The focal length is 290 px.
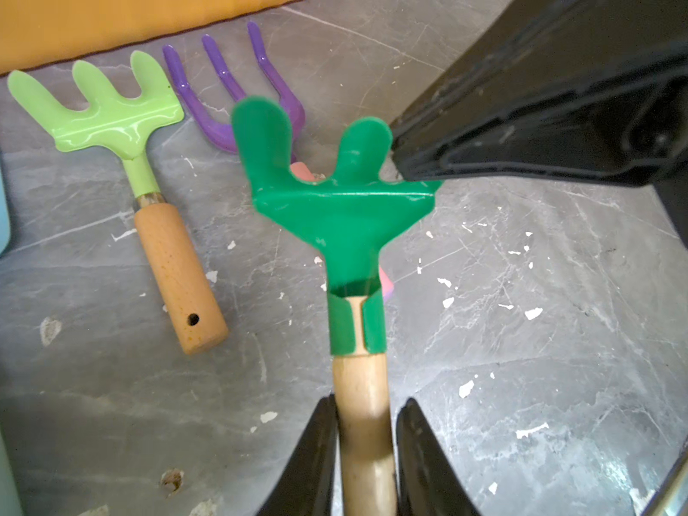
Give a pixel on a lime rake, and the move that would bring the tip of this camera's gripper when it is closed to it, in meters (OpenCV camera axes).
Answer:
(118,121), offset (-0.147, -0.128, 0.091)

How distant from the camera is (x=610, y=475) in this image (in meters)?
0.188

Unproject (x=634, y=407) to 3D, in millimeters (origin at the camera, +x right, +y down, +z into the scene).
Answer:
(219, 105, 204)

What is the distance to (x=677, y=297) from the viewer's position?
23.9 centimetres

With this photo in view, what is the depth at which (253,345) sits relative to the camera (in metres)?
0.176

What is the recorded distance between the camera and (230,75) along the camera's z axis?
0.713ft

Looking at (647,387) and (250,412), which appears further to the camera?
(647,387)

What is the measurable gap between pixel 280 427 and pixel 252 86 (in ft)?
0.728

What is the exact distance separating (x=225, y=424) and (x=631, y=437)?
27.7cm

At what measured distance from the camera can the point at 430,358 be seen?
190 millimetres

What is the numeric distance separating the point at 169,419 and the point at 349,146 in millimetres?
164

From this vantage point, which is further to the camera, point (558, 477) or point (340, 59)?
point (340, 59)

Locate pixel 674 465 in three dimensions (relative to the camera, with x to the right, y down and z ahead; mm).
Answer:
(241, 142, 197)

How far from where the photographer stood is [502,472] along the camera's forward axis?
179mm

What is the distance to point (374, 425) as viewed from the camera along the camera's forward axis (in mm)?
81

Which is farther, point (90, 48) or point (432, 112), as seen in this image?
point (90, 48)

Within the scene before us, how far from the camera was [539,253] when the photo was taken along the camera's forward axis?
8.90 inches

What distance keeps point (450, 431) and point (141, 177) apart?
237mm
